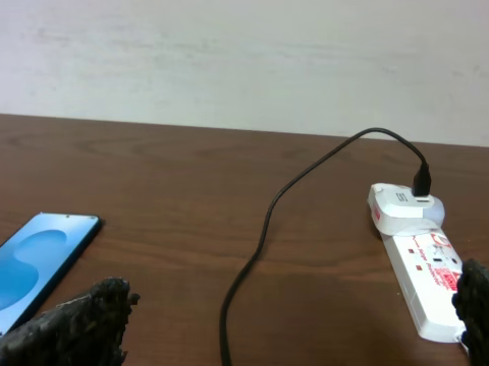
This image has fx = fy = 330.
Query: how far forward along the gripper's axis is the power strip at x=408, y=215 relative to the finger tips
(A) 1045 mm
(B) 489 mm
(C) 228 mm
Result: (C)
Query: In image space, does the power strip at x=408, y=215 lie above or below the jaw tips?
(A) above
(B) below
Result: (A)
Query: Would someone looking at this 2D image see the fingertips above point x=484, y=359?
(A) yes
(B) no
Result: (A)
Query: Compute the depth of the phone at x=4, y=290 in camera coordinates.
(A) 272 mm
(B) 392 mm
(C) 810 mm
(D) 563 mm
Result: (A)
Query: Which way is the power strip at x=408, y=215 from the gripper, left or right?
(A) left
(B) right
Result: (B)
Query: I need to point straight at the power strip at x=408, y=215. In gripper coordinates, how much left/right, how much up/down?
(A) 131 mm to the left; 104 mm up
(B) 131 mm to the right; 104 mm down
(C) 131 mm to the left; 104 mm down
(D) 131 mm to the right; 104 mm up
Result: (B)
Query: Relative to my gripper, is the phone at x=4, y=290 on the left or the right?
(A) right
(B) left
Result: (B)
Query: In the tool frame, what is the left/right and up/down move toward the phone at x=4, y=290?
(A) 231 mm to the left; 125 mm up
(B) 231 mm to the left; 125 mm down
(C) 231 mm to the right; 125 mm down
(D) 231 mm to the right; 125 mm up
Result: (B)
